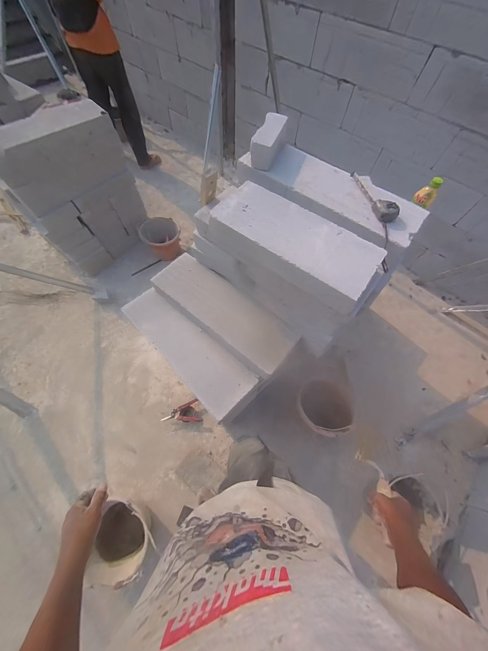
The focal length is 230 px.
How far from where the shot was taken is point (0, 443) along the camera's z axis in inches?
46.78

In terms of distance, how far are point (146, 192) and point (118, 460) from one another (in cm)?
193.5

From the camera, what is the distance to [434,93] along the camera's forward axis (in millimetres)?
1141

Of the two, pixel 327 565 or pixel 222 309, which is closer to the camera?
pixel 327 565

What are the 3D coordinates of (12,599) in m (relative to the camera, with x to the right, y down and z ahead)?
(-0.979, 1.157, 0.971)

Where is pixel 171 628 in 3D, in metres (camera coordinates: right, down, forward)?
(-0.057, 0.240, 0.182)

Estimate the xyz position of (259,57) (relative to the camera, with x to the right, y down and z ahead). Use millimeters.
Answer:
(100, -1777, 1524)

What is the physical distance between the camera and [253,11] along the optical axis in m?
1.445

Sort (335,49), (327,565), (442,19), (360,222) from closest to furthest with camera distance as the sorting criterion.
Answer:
(327,565) < (360,222) < (442,19) < (335,49)

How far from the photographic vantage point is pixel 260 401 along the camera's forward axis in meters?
1.299

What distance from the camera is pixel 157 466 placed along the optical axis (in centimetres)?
117.3

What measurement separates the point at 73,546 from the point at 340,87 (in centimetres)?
223.1

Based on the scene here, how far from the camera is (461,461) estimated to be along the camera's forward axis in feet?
4.066

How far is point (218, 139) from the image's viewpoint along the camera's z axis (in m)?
1.880

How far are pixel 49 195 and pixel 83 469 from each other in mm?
1466

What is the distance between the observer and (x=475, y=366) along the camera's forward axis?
1.501m

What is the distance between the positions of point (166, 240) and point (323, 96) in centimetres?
136.3

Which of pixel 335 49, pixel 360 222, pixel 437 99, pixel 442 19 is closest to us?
pixel 360 222

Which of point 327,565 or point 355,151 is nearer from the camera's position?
point 327,565

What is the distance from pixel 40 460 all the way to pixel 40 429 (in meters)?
0.160

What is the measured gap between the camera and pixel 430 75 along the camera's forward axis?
3.660ft

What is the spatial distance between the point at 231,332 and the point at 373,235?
0.533 m

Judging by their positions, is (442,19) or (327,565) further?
(442,19)
